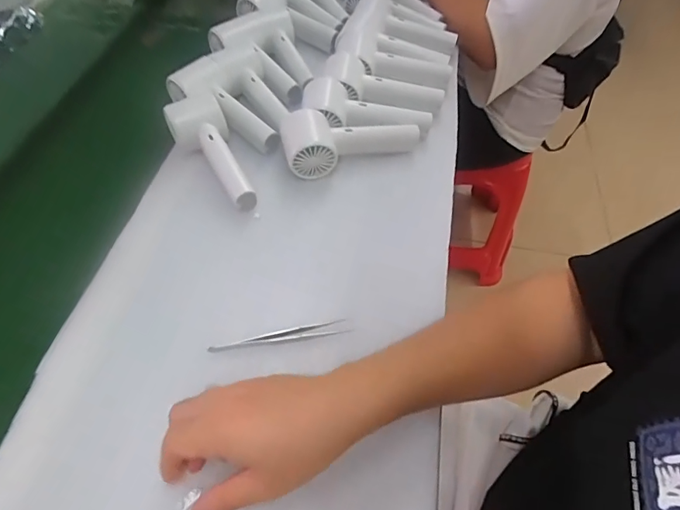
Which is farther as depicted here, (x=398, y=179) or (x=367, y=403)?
(x=398, y=179)

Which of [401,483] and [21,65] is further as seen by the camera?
[21,65]

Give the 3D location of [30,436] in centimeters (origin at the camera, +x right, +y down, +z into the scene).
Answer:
(-23.8, 14.0, 34.4)

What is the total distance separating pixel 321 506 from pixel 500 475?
0.21 meters

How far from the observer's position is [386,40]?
605 millimetres

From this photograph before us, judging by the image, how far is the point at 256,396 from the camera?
0.30 metres

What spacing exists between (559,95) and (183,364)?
0.82 metres

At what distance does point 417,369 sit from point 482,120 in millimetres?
650

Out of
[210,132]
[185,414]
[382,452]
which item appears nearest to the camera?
[185,414]

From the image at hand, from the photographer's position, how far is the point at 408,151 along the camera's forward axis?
54.2cm

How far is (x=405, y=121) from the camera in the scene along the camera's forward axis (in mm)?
543

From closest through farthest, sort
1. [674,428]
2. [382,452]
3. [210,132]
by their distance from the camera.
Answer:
[674,428]
[382,452]
[210,132]

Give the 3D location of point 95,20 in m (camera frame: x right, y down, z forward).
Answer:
(-0.387, -0.371, 0.709)

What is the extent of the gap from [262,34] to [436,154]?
279 mm

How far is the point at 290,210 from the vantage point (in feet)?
1.60

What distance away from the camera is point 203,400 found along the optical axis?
0.32 meters

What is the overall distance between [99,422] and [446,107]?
510 mm

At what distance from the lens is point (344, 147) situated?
515 millimetres

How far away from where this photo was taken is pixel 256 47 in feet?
1.89

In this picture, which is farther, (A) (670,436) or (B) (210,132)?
(B) (210,132)

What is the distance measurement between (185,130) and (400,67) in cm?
29.3

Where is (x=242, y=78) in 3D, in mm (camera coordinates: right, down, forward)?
(-119, -216, 547)

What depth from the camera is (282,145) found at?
0.51 meters
